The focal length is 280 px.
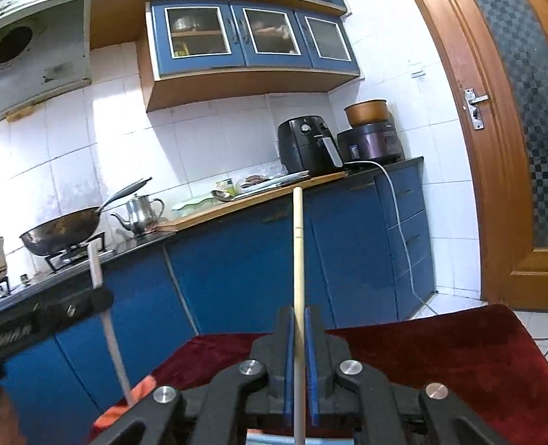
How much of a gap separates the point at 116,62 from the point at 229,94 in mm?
606

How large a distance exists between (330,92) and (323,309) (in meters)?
1.33

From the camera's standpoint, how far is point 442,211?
125.4cm

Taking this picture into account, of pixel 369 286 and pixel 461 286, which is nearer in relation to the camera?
pixel 369 286

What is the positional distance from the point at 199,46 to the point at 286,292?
3.231 feet

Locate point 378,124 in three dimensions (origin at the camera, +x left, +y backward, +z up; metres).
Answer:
(-0.488, -1.211, 0.478)

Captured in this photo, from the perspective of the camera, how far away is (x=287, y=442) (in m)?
0.12

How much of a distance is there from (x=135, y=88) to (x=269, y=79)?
0.63 m

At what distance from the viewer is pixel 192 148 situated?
1.22m

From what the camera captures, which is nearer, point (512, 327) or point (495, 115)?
point (512, 327)

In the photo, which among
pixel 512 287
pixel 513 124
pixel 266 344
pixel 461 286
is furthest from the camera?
pixel 461 286

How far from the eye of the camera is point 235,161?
1.32m

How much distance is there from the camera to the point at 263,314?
0.82 m

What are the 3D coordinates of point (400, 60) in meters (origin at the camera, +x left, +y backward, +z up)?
(-0.628, -1.158, 0.851)

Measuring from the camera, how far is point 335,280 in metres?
0.97

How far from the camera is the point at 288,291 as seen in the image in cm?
87.0

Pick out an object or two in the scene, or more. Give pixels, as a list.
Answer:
- range hood [13,63]
- wooden chopstick [298,245]

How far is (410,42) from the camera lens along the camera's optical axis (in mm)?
1068
